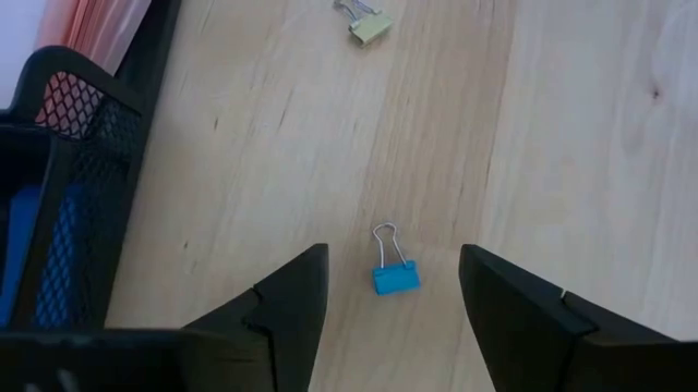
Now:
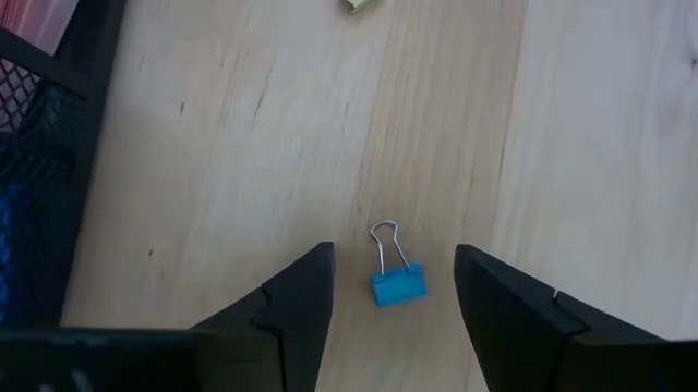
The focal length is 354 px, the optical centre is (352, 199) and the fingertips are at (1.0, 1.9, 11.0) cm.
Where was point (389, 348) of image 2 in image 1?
[387, 333]
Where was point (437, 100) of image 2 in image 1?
[432, 123]
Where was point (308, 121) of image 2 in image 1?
[321, 136]
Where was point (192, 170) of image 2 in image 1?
[223, 176]
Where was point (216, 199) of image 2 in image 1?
[242, 201]
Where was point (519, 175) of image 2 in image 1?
[502, 188]
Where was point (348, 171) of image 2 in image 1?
[355, 180]
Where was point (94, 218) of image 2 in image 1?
[142, 218]
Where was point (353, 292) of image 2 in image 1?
[357, 282]
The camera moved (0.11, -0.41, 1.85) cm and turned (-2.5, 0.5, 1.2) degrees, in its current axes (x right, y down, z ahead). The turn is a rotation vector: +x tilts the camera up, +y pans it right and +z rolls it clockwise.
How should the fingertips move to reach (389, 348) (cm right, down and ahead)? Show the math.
Match in image 1: (387, 333)
Lens distortion: small
Without the rotation = (387, 333) rotated by (2.5, -0.5, -1.2) degrees = (386, 315)
Shift in y = 315 - 348 = -33 px
Pixels from centre = 315 - 199 = 116 px
Depth = (focal length * move down - pixels from centre * move ahead) / shift = (354 * (-0.41) - 116 * 1.85) / (-33) = (-145.14 - 214.6) / (-33) = -359.74 / (-33) = 10.9 cm
Right of the camera = (x - centre x) * depth / focal length = (389 - 352) * 10.9 / 354 = 1.1 cm
Down from the camera = (y - centre y) * depth / focal length = (348 - 199) * 10.9 / 354 = 4.6 cm
Offset = (right, down, depth) - fingertips = (1.1, 4.6, 10.9) - (1.0, 1.9, 11.0) = (0.1, 2.7, -0.1) cm
Would closing now pinch that exact spot? no
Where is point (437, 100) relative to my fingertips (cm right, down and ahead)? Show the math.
Match in image 1: (432, 123)
Lens distortion: small
Without the rotation = (432, 123) rotated by (2.5, -0.5, -1.2) degrees = (428, 105)
Shift in x = 428 - 437 = -9 px, too small to triangulate
Depth ≈ 11.4 cm
Right of the camera = (x - centre x) * depth / focal length = (437 - 352) * 11.4 / 354 = 2.7 cm
Down from the camera = (y - centre y) * depth / focal length = (100 - 199) * 11.4 / 354 = -3.2 cm
Offset = (right, down, depth) - fingertips = (2.7, -3.2, 11.4) - (1.0, 1.9, 11.0) = (1.7, -5.1, 0.4) cm
Would closing now pinch that exact spot? no
